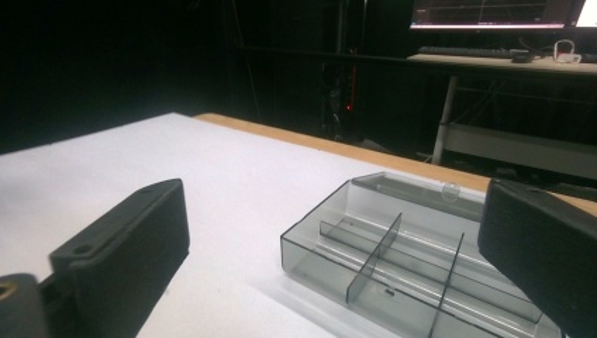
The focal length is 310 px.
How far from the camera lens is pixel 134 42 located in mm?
1072

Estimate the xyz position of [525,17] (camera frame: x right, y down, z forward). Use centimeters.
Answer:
(95.9, -63.7, 127.9)

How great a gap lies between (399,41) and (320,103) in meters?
0.57

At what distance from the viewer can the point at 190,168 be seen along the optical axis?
0.46 m

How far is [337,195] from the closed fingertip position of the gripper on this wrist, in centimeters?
20.3

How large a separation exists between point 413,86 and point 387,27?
14.88 inches

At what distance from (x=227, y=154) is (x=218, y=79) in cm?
106.7

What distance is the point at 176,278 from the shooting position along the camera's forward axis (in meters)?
0.26

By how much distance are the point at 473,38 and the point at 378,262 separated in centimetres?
159.3

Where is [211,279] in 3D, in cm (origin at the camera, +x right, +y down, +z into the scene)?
(-7.3, 9.4, 25.9)

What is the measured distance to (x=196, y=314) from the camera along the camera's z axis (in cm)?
22.6

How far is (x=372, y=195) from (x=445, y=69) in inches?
37.12

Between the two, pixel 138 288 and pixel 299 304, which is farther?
pixel 299 304

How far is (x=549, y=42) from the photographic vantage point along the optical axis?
4.185 ft

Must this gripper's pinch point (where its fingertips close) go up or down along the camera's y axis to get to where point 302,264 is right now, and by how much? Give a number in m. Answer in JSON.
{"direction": "down", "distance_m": 0.067}

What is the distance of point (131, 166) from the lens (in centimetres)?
45.6

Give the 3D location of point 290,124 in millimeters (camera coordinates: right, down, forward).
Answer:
(-49, -290, 2014)

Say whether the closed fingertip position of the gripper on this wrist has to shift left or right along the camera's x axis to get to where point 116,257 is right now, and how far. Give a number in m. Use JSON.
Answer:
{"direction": "left", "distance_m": 0.043}

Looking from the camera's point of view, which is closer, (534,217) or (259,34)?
(534,217)

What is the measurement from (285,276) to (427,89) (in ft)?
5.98

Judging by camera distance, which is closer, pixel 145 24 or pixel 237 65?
pixel 145 24

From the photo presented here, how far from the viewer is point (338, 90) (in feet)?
6.72

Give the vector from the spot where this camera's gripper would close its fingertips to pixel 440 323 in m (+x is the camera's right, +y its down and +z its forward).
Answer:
(0.077, 0.087, 0.071)

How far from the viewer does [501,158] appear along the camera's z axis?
1.60 metres

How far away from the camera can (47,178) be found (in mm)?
420

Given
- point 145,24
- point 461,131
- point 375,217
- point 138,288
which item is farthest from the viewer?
point 461,131

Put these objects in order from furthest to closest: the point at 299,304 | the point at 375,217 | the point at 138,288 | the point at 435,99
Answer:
the point at 435,99
the point at 375,217
the point at 299,304
the point at 138,288
